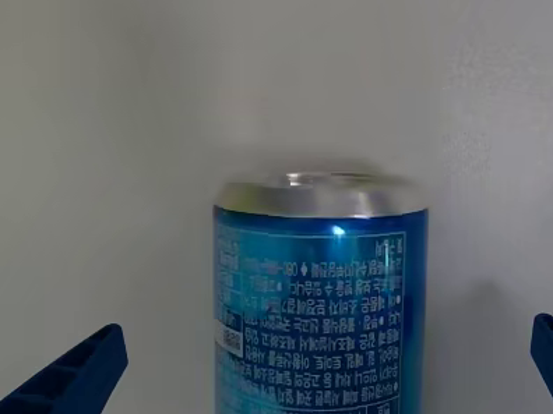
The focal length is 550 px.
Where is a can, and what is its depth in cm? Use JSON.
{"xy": [319, 400], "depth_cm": 11.5}
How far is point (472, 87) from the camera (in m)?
0.155
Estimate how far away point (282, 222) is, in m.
0.112
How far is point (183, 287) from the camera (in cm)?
16.5
